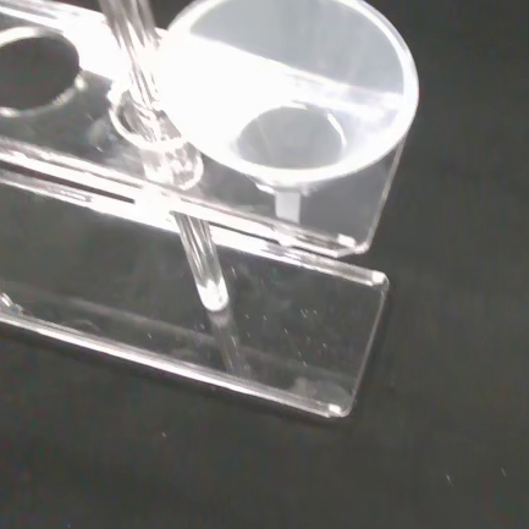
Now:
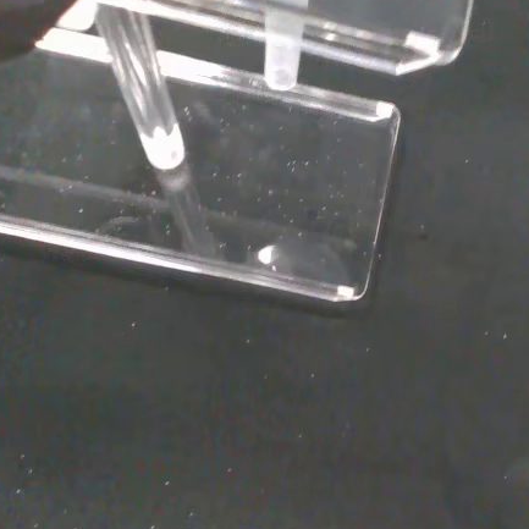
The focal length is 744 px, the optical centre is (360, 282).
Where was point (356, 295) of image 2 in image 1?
[342, 412]
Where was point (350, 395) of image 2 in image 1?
[330, 489]
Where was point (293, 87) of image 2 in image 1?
[310, 257]
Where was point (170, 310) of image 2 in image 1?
[203, 414]
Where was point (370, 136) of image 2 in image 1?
[365, 295]
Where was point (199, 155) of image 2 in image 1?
[239, 302]
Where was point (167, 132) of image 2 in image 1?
[216, 284]
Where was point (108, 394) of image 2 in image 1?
[151, 473]
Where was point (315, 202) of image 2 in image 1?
[319, 340]
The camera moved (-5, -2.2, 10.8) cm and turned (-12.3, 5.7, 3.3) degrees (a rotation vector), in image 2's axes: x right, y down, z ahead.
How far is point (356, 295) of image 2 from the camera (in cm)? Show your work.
In image 1: (342, 412)
Lens distortion: small
Without the rotation = (342, 412) rotated by (12.3, -5.7, -3.3) degrees = (271, 254)
Shift in x = 271 - 356 = -85 px
Pixels from centre = 271 - 360 = -89 px
Depth = (focal length · move right - pixels from centre · move ahead) / shift = (744 · (-5) - (-89) · 10.8) / (-85) = (-3720 - (-961.2)) / (-85) = -2758.8 / (-85) = 32.5 cm
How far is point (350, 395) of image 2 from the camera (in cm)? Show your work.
In image 1: (330, 489)
Lens distortion: small
Without the rotation = (330, 489) rotated by (12.3, -5.7, -3.3) degrees = (265, 329)
Shift in x = 265 - 350 = -85 px
Pixels from centre = 265 - 360 = -95 px
Depth = (focal length · move right - pixels from centre · move ahead) / shift = (744 · (-5) - (-95) · 10.8) / (-85) = (-3720 - (-1026)) / (-85) = -2694 / (-85) = 31.7 cm
